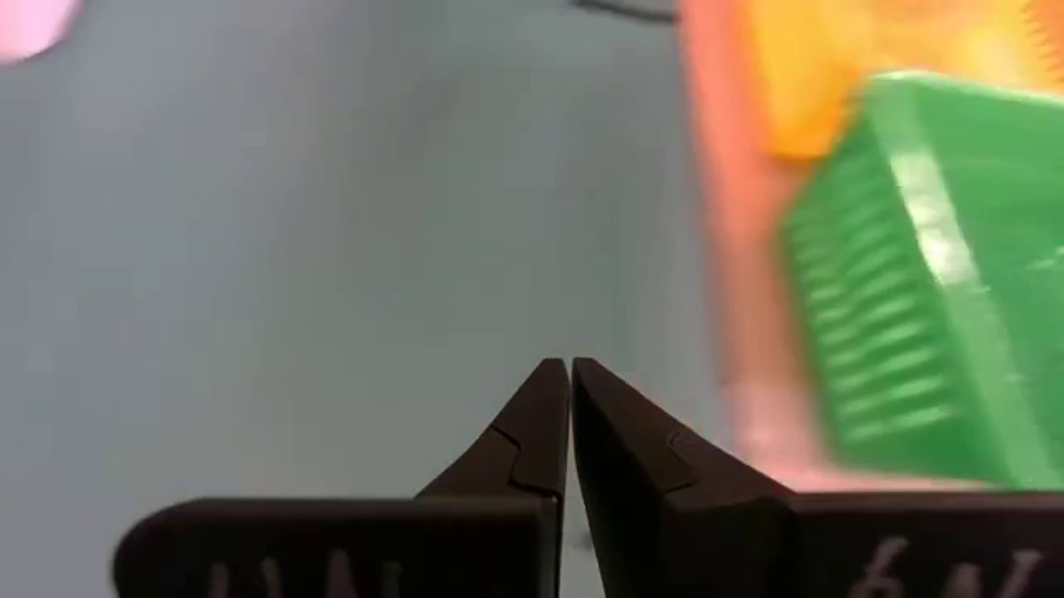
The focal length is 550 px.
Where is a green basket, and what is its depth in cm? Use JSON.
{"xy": [925, 221], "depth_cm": 13.3}
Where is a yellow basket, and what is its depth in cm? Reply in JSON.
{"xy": [795, 42], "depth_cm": 22.2}
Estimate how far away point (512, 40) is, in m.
0.398
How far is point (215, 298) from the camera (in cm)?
28.2
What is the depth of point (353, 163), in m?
0.330
